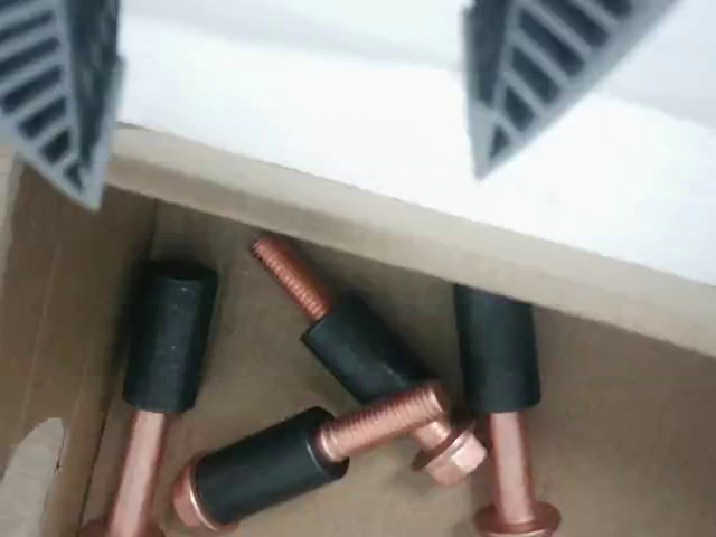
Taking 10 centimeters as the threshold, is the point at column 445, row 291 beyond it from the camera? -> yep
